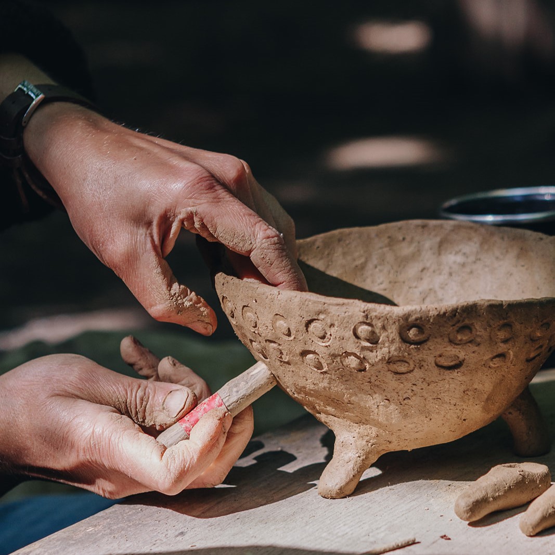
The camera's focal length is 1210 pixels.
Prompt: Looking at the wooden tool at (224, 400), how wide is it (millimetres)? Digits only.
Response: 15

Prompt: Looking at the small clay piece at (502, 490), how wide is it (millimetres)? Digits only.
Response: 21

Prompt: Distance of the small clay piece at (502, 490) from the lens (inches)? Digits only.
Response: 22.6

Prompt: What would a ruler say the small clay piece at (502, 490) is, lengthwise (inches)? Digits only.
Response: 1.9

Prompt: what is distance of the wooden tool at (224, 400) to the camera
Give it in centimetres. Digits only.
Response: 60.9

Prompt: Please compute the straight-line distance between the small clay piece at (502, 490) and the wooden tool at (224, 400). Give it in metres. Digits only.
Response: 0.143

